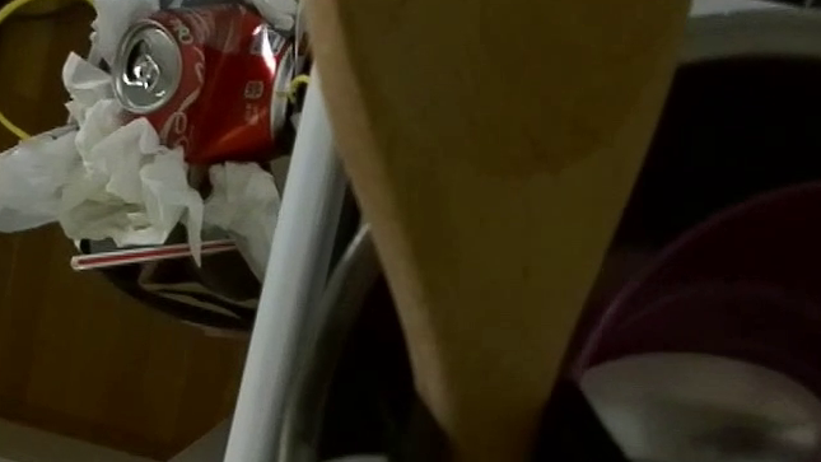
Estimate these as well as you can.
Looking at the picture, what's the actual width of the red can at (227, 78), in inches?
Probably around 4.1 inches.
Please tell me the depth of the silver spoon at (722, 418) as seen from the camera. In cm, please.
The depth is 19.7 centimetres.
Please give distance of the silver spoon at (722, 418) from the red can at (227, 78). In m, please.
About 0.437 metres, straight-line.
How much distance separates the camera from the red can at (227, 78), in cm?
About 57.2 centimetres from the camera.
